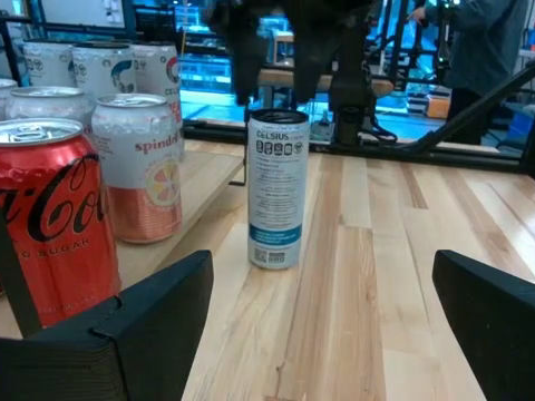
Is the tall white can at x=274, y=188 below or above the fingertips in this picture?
above
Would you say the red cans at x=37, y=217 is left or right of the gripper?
left
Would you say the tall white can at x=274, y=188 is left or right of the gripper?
left
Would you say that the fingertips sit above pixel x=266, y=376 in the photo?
yes
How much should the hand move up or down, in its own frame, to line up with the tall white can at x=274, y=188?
down: 4.4 cm
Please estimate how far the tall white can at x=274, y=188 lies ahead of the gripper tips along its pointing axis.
roughly 21.7 cm
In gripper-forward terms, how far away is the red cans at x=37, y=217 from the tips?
roughly 8.1 cm
